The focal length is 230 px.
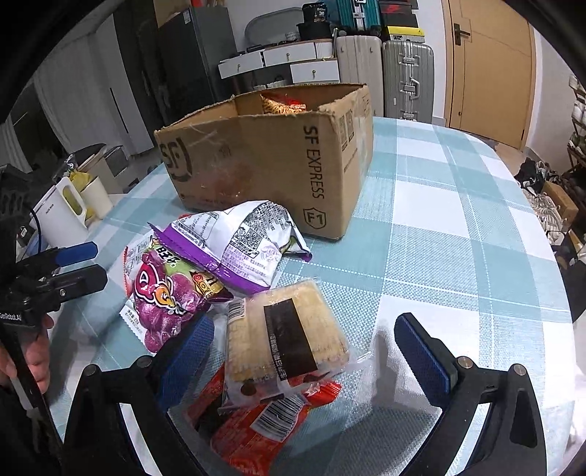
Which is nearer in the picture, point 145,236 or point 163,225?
point 145,236

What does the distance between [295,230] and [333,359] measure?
99mm

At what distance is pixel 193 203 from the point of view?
0.237 meters

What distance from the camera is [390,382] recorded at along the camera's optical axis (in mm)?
104

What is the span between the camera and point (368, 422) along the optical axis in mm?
91

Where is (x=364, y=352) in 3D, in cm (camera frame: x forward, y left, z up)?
(12.0, -3.7, -5.9)

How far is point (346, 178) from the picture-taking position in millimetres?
147

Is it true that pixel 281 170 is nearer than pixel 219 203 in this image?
Yes

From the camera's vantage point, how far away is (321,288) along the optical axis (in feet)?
0.507

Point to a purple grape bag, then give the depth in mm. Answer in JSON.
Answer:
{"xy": [165, 293], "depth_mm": 123}

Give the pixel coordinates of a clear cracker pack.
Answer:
(286, 337)

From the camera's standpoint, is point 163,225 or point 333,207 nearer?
point 333,207

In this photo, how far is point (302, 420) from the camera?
9.2cm

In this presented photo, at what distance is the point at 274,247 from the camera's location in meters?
0.151

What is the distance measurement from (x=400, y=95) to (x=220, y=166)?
166.8cm

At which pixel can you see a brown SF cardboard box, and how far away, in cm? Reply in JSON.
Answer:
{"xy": [264, 165], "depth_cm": 15.0}

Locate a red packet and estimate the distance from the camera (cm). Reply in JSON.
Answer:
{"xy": [264, 421], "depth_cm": 8.0}

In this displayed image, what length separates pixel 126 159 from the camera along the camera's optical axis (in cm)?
130.7

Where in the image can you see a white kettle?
(66, 205)

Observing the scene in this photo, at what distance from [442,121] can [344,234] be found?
2.363 metres

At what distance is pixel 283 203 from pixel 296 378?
126mm

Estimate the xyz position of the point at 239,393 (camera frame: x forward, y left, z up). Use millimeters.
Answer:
(84, 28, -63)
